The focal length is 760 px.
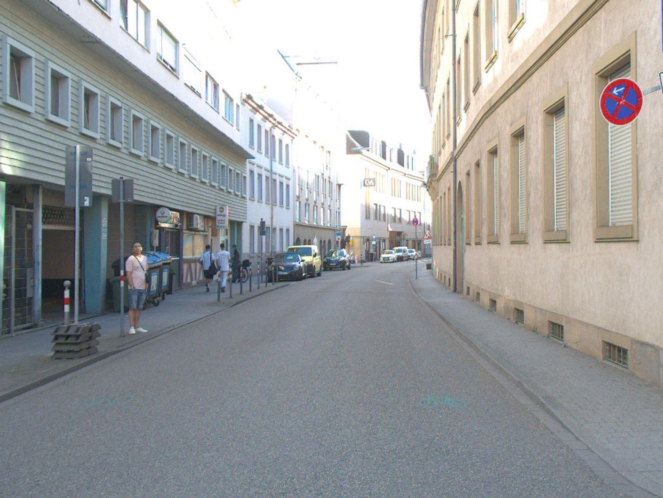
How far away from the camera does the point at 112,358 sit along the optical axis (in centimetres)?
1185

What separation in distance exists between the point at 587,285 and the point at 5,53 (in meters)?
11.4

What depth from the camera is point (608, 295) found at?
33.6 feet

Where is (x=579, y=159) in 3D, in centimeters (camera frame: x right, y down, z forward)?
(380, -131, 1144)

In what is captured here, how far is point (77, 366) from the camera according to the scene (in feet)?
35.0

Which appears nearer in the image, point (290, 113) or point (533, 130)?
point (533, 130)

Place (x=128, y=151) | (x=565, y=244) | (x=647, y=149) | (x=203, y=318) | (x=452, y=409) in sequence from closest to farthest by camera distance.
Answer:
(x=452, y=409) < (x=647, y=149) < (x=565, y=244) < (x=203, y=318) < (x=128, y=151)

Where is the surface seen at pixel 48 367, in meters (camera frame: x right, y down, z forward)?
(-3.87, 1.54, 10.66)

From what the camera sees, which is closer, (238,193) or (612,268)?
(612,268)

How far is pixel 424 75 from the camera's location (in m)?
52.0

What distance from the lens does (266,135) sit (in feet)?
163

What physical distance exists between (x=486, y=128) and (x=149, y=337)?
396 inches

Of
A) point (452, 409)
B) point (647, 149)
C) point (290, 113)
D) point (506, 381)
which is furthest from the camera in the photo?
point (290, 113)

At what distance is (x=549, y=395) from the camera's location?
8.04 meters

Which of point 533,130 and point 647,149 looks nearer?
point 647,149

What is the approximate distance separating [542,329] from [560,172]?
2729 mm

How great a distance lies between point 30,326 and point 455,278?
1630 centimetres

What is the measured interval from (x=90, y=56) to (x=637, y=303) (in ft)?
48.7

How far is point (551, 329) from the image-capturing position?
43.2 feet

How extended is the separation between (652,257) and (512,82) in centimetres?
789

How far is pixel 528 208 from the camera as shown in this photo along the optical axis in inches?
581

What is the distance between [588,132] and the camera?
35.8 feet

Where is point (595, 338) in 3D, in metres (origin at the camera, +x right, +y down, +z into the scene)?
(3.76, 1.22, 10.69)
